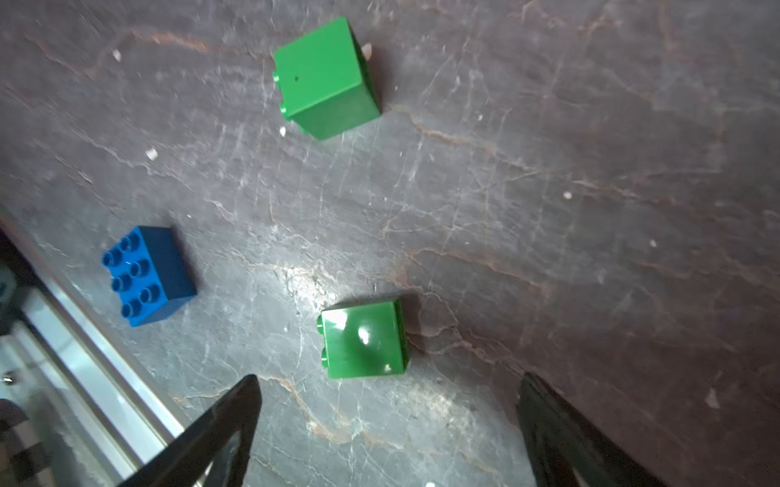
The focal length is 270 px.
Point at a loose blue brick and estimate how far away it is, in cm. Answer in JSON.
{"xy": [147, 276], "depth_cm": 16.1}
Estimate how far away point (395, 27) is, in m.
0.149
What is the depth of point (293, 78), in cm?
12.7
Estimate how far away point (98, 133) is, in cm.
20.2
